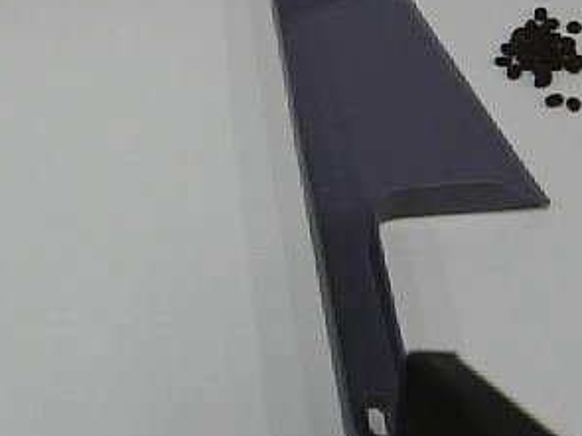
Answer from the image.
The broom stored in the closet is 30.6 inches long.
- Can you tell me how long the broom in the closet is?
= The broom in the closet is 30.6 inches long.
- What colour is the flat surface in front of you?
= The surface is white or very light grey.
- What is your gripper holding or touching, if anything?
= My gripper appears to be at the handle end of a dark, dustpan-like scoop.
- Which one is more distant from the lens: point 239,296 or the beans at 543,54?
= beans at 543,54
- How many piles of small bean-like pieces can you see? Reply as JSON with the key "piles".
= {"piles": 1}
- Compared to point 456,367, how much farther from the lens is point 235,99? Report lengths in metres. Digits only.
= 0.403
